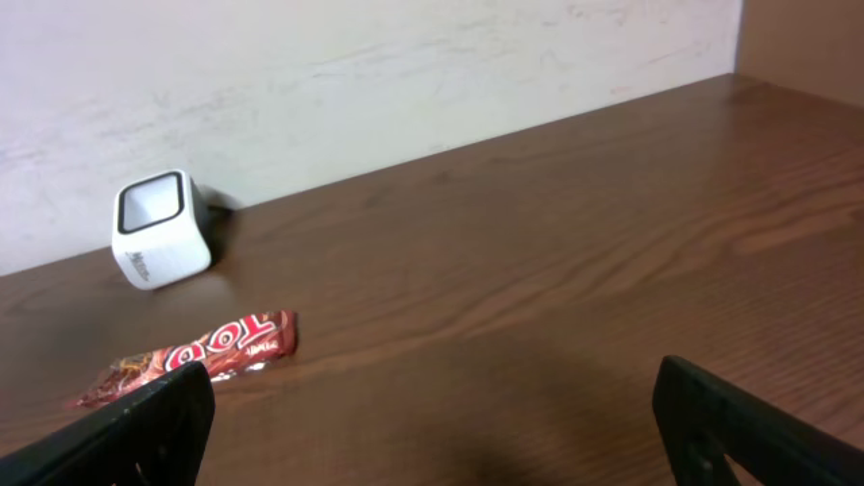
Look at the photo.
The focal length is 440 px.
Is the red wrapper seen at x=253, y=339 on the left or right of the gripper as seen in the photo? left
How much more must the gripper move forward for its fingers to be level with the red wrapper seen at x=253, y=339 (centimeters)? Roughly is fine. Don't use digits. twenty centimetres
